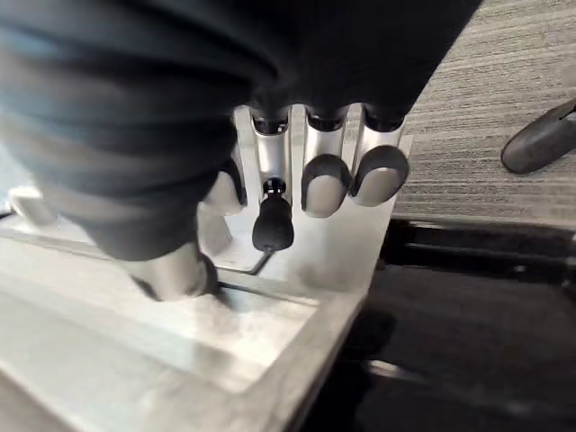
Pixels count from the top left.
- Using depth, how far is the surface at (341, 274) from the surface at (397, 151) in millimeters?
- 55mm
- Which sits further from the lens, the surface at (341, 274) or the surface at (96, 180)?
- the surface at (341, 274)
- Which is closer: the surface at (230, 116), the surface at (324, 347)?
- the surface at (230, 116)
